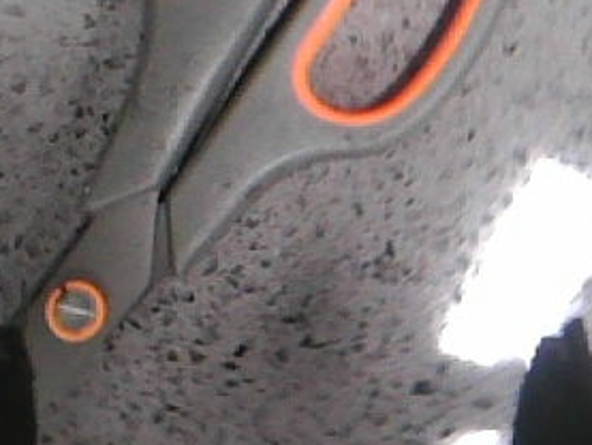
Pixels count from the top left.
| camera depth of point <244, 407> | 8.0 inches |
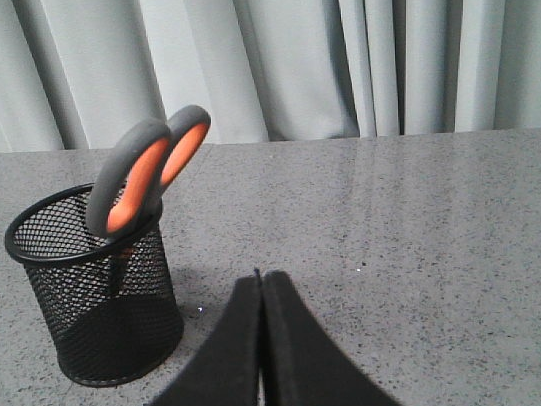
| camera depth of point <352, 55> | 22.3 inches |
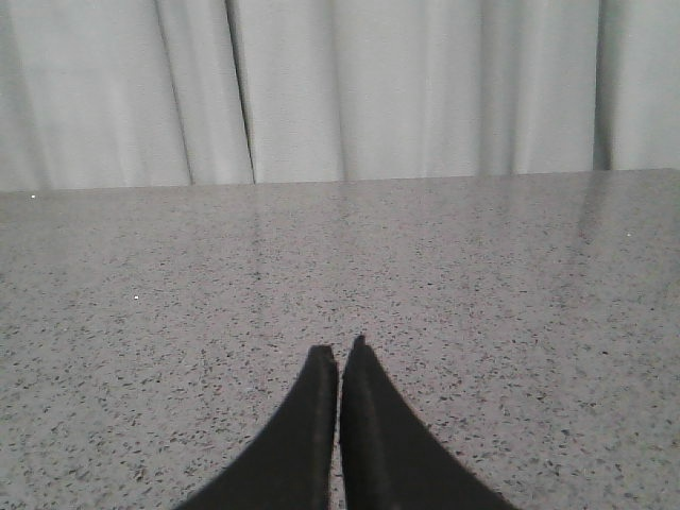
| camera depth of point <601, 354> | 11.1 inches |
